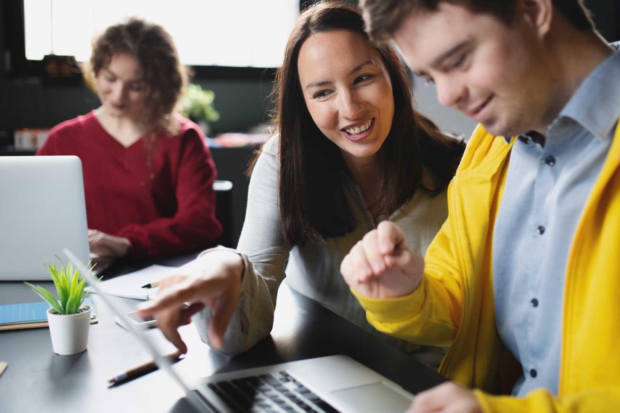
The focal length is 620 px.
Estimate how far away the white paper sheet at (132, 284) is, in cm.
146.8
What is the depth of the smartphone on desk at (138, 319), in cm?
118.2
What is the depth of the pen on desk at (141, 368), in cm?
95.4
